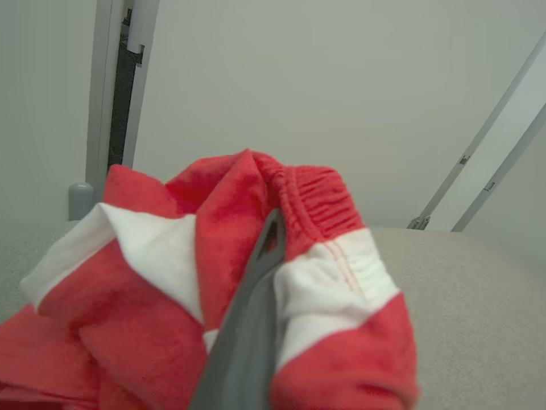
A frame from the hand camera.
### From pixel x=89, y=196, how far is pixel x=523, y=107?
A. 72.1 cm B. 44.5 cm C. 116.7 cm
C

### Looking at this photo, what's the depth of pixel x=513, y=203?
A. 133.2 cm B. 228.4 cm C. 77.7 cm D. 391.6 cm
C

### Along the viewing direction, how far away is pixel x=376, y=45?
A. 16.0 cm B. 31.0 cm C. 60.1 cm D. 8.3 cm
C

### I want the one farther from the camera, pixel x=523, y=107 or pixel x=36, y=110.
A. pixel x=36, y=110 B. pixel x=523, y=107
B

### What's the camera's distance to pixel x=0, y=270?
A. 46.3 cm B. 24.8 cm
B

